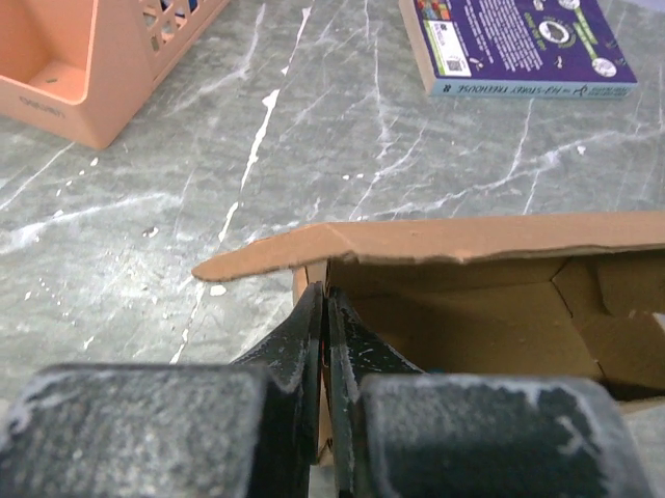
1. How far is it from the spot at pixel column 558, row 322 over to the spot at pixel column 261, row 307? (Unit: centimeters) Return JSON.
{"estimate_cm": 18.8}
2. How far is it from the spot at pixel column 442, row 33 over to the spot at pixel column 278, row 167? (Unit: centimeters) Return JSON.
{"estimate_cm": 19.8}
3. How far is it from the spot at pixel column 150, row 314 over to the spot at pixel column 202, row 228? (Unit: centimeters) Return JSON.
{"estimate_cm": 6.3}
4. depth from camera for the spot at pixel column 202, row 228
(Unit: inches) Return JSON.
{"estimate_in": 10.3}
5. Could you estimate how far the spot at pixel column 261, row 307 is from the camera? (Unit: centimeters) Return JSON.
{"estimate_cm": 24.4}
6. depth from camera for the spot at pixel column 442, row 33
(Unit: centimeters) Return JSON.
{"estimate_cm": 35.5}
